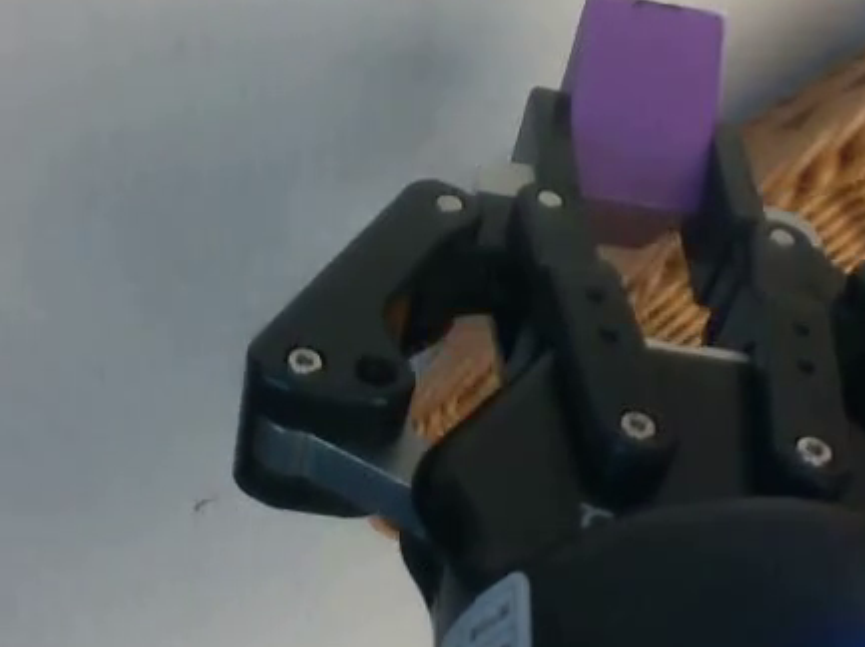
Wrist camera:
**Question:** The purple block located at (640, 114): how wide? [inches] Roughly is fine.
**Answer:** Maybe 1 in.

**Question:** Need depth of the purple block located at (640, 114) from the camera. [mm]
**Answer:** About 221 mm from the camera.

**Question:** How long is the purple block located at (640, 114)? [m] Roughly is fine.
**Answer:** My estimate is 0.04 m.

